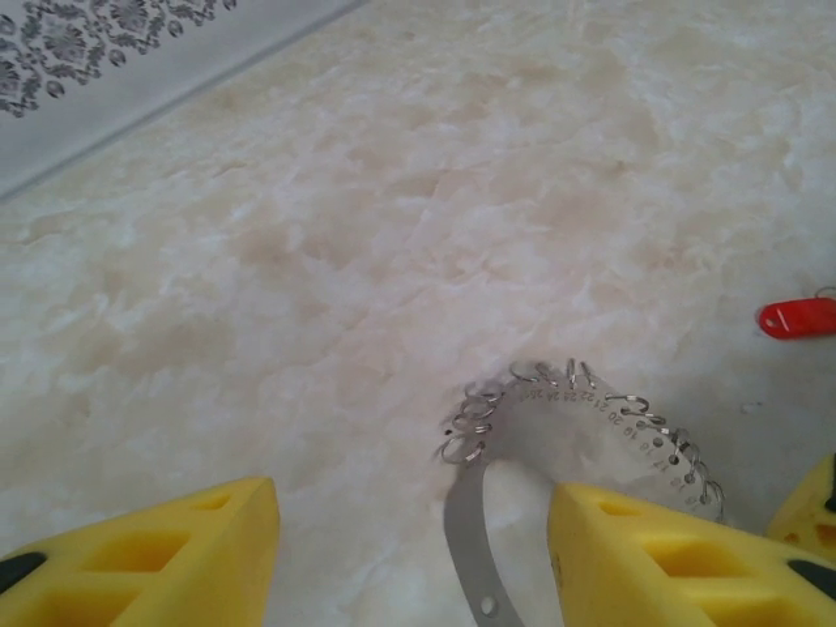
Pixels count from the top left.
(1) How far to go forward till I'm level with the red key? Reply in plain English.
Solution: About 19.7 cm, forward only.
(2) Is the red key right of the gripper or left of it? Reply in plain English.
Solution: Hmm, right.
